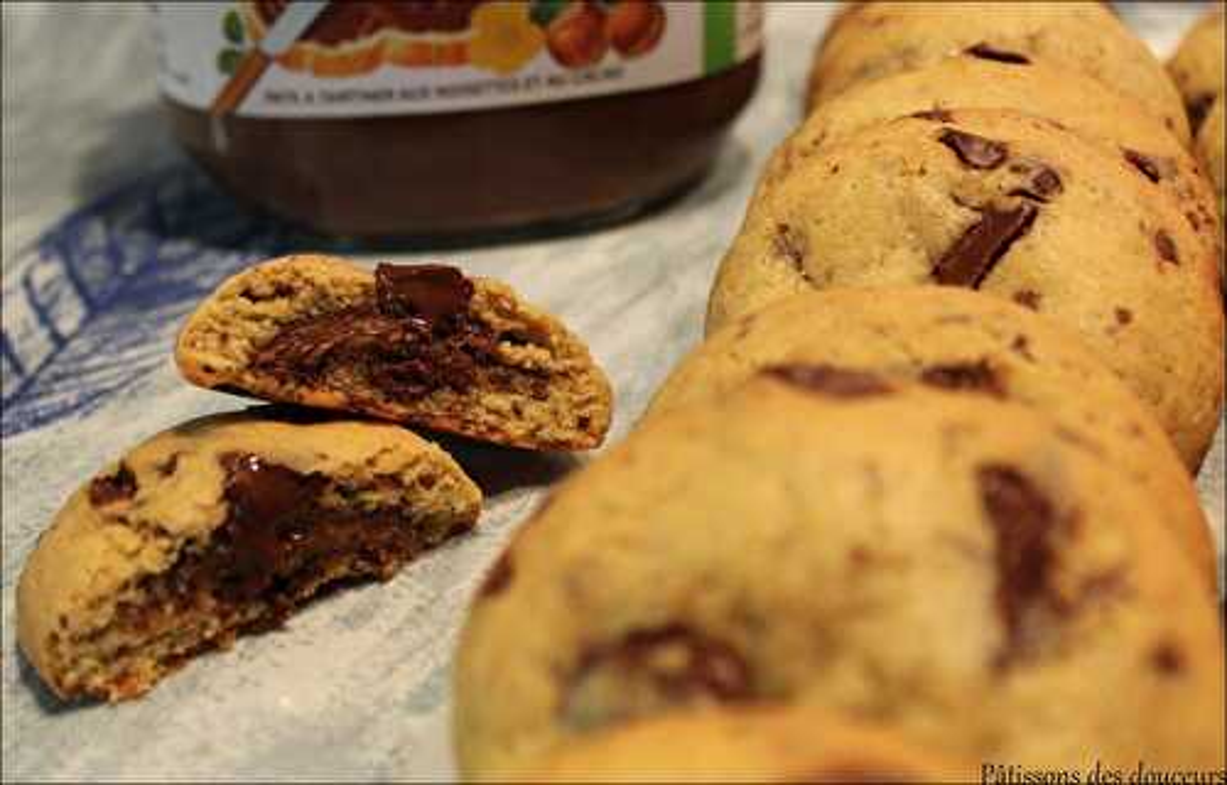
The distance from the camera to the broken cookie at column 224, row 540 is 28.3 centimeters.
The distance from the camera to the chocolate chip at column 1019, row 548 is 21.8 centimeters.
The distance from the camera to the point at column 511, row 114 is 38.8 centimeters.
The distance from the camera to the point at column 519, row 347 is 30.5 centimeters.
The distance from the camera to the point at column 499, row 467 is 31.9 centimeters.
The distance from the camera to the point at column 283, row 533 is 28.7 centimeters.
